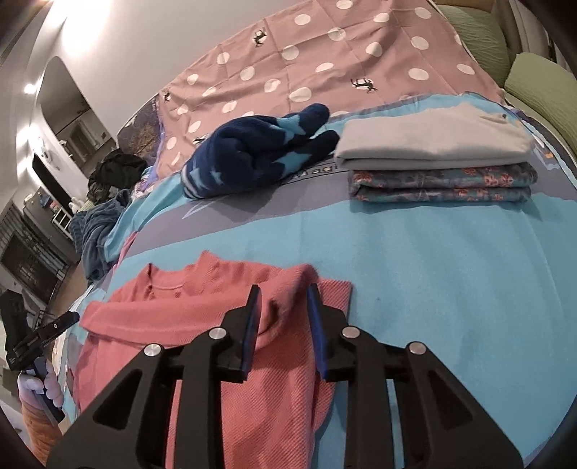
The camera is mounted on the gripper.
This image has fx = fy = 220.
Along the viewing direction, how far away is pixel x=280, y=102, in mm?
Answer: 603 mm
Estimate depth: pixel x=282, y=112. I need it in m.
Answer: 0.578 m
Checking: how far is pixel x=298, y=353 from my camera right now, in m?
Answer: 0.125 m
